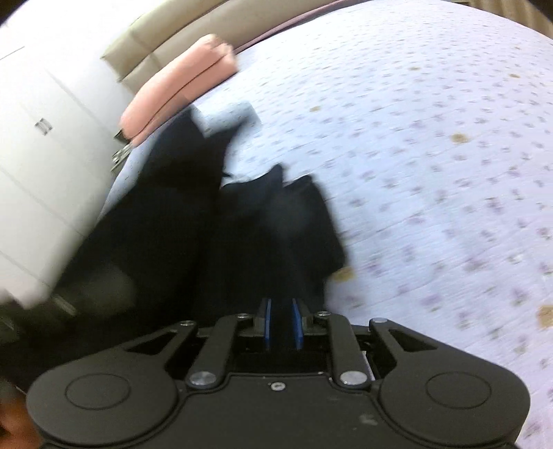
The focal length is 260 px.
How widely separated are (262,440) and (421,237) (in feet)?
0.73

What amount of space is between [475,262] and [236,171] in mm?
369

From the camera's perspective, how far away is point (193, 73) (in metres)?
0.88

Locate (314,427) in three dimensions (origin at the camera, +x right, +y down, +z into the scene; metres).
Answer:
(0.007, 0.038, 0.041)

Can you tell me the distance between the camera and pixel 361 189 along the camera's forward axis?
0.894 feet

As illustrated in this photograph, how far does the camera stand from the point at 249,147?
44.2 centimetres

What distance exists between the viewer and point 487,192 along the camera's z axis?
0.19 meters

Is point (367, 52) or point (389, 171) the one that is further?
point (367, 52)

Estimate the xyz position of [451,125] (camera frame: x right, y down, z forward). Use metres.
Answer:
(0.222, -0.148, 0.254)

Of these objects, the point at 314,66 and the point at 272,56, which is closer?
the point at 314,66

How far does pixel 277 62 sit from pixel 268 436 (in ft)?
3.03

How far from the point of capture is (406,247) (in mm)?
214

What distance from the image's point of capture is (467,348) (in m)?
0.14

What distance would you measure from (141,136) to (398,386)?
4.290ft

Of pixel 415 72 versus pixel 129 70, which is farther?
pixel 129 70

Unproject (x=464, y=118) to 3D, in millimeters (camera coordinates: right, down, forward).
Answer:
(246, -161, 249)

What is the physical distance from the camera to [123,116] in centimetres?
100.0

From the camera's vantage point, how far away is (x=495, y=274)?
6.23 inches

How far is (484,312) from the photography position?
0.15 meters

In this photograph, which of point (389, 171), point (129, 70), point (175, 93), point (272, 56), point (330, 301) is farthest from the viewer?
point (129, 70)

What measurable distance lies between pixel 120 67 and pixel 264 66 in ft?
3.90

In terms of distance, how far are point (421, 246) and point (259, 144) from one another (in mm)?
328

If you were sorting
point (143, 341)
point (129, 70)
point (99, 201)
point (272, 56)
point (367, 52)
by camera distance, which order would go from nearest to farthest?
point (143, 341)
point (367, 52)
point (272, 56)
point (129, 70)
point (99, 201)
